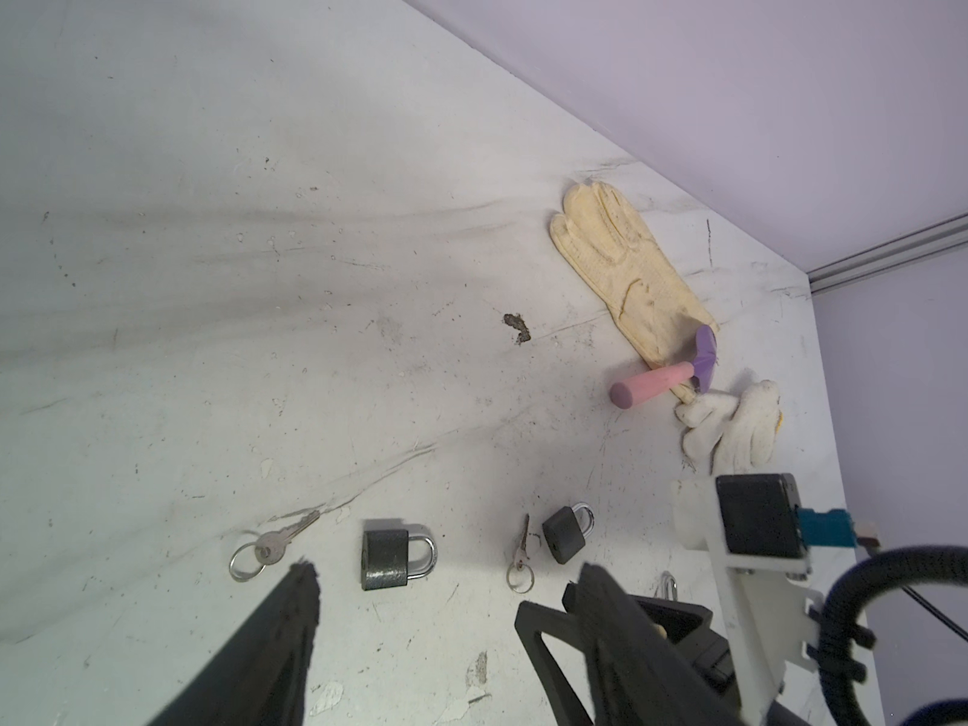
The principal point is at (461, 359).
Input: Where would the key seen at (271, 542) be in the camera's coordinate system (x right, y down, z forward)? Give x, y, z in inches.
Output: (-4.2, 4.0, 9.5)
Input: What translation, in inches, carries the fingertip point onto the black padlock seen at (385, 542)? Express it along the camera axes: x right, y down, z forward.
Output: (-1.7, 2.3, 6.5)
